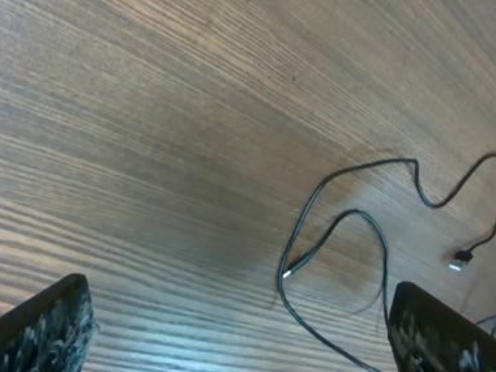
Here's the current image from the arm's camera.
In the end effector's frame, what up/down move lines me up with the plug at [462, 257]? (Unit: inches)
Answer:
Down by 9.3 in
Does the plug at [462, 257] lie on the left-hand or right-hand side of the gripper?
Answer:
Right
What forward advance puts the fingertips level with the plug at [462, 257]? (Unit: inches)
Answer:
11.4 in
